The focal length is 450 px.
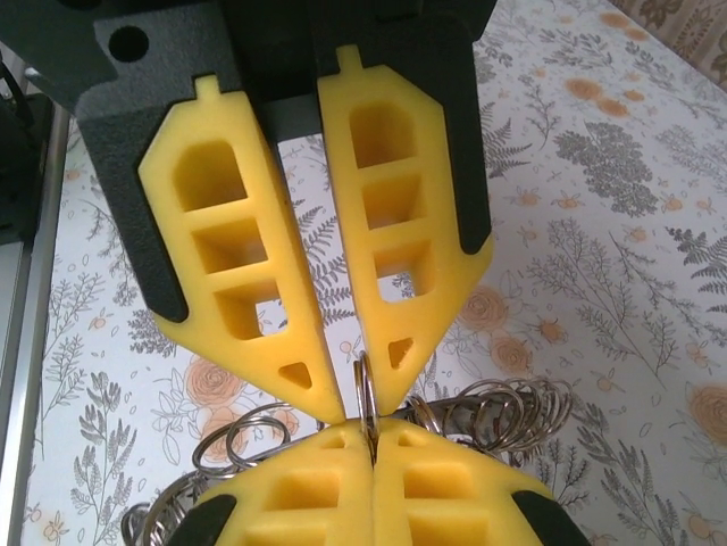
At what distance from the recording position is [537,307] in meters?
0.335

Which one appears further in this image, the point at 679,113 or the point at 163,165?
the point at 679,113

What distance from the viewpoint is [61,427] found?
279mm

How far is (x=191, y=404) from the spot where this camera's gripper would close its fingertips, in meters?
0.233

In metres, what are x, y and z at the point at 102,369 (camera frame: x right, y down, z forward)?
(-0.181, 0.066, 0.301)

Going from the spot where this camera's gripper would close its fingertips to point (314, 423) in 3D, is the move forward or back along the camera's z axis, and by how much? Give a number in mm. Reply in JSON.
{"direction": "forward", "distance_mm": 189}

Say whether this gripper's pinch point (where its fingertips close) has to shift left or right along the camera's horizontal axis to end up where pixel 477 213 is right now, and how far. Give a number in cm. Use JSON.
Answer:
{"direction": "right", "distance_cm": 1.9}

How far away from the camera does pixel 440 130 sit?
3.01 inches

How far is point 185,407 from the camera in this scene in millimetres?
287

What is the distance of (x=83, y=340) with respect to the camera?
0.313 m

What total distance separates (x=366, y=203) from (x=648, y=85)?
1.867 feet

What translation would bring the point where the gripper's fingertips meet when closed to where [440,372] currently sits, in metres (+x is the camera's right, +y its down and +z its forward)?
(0.049, 0.033, 0.211)

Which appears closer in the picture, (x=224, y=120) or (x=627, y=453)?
(x=224, y=120)

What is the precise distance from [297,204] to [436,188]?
32.3 centimetres

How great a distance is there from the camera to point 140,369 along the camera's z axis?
11.87 inches

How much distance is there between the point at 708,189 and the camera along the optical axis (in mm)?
410

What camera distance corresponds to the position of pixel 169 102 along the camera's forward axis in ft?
0.234

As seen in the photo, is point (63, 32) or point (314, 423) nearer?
point (63, 32)

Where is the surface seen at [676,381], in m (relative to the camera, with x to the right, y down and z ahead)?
(0.214, 0.075, 0.303)

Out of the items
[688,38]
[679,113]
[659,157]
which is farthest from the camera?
[688,38]

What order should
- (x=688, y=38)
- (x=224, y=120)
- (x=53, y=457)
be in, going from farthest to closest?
1. (x=688, y=38)
2. (x=53, y=457)
3. (x=224, y=120)

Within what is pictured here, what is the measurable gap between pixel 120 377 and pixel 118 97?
279 mm

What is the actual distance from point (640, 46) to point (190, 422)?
655mm

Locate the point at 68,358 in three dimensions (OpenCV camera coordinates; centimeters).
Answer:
(-20.7, 6.0, 30.5)

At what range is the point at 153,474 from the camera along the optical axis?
26.4cm

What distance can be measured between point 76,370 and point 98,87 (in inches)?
11.56

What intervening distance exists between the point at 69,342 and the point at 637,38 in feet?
2.321
